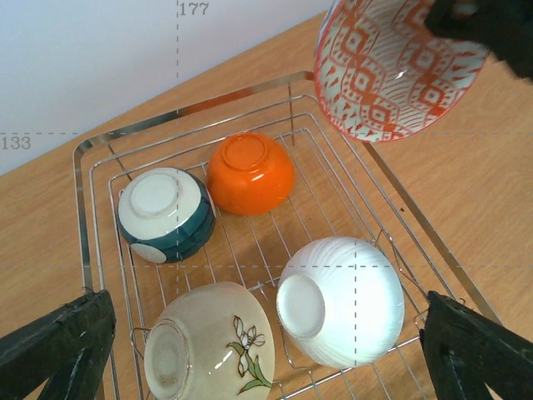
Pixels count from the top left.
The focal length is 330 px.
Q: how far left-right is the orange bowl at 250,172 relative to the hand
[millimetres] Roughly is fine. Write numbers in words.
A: Twenty-one millimetres left
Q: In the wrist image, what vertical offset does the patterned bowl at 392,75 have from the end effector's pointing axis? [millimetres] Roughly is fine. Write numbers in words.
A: Forty-eight millimetres up
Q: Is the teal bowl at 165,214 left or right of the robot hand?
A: Left
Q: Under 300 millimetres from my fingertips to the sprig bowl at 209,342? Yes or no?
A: Yes
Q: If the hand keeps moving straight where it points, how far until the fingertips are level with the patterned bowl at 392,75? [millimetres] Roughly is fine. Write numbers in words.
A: One hundred ninety-five millimetres
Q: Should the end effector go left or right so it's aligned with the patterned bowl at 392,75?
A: Right
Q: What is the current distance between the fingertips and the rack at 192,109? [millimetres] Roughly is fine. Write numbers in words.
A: Three hundred forty-three millimetres
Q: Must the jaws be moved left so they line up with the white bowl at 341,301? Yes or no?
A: No
